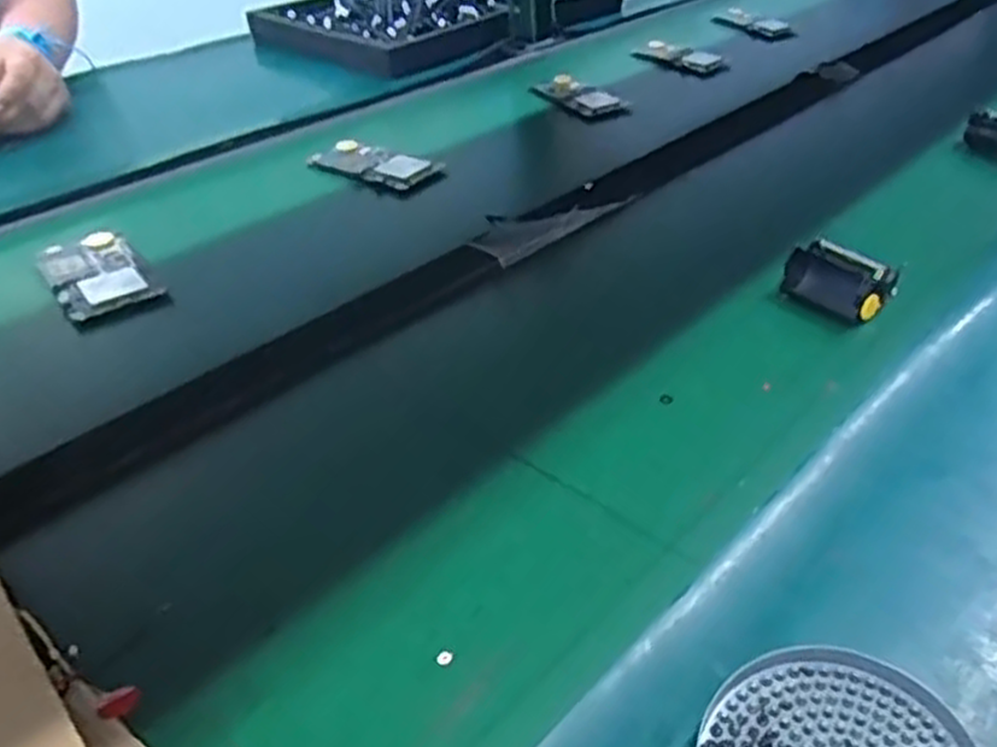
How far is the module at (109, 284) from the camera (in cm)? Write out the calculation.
Endpoints: (38, 255), (166, 294)
Real size ≈ 10.1 cm
Apparent size = √((166 − 38)² + (294 − 255)²) = 134 px
Focal length ≈ 860 px
Distance from the camera = focal length × real size / apparent size = 860 × 10.1 / 134 = 64.8 cm
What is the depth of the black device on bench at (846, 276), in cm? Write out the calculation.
Endpoints: (787, 259), (887, 301)
Real size ≈ 8.1 cm
Apparent size = √((887 − 787)² + (301 − 259)²) = 108 px
Distance from the camera = focal length × real size / apparent size = 860 × 8.1 / 108 = 64.5 cm
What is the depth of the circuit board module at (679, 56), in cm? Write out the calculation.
Endpoints: (637, 49), (725, 69)
Real size ≈ 12.0 cm
Apparent size = √((725 − 637)² + (69 − 49)²) = 90 px
Distance from the camera = focal length × real size / apparent size = 860 × 12.0 / 90 = 114.7 cm
